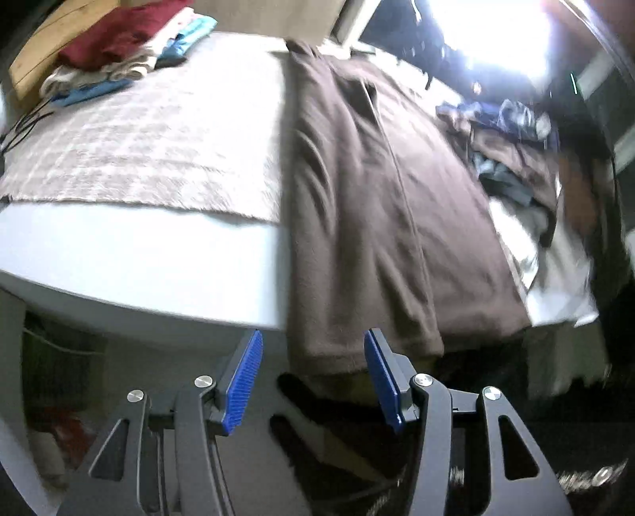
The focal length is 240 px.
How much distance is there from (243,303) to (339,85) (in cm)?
32.6

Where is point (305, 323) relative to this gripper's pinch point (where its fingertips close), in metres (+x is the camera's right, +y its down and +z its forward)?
(-0.006, 0.000, 0.021)

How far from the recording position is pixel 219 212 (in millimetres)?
176

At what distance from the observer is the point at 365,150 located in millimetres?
239

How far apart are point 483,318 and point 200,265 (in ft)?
0.892

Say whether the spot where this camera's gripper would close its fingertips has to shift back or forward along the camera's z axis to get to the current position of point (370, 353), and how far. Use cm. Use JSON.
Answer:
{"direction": "back", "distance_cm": 2.7}

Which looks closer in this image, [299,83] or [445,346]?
[445,346]

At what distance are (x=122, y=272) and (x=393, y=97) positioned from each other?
1.545 ft

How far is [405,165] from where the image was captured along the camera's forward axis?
26.1 centimetres

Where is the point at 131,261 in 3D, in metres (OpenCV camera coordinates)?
(-0.132, -0.005, 0.139)

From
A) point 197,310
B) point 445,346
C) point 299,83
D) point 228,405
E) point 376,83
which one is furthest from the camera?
point 376,83

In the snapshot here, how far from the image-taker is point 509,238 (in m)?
0.297

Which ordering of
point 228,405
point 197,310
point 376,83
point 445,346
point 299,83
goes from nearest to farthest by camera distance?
point 228,405 → point 197,310 → point 445,346 → point 299,83 → point 376,83

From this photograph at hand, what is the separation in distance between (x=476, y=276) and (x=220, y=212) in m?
0.265

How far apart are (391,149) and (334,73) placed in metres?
0.206

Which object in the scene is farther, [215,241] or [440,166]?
[440,166]

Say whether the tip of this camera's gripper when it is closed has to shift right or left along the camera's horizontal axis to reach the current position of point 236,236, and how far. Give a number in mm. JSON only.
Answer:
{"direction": "left", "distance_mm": 59}

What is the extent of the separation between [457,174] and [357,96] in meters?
0.185

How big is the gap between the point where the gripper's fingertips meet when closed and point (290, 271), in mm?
55

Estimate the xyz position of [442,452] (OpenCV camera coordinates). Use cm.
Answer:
(3.2, 4.7, 4.3)

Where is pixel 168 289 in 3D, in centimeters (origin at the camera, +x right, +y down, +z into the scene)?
(-9.9, 1.5, 14.2)

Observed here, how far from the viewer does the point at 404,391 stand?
70 millimetres

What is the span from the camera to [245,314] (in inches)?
6.03

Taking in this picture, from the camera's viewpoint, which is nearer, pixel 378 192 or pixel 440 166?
pixel 378 192

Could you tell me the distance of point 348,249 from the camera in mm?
181

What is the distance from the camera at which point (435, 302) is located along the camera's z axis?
0.199 metres

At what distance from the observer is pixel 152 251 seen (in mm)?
148
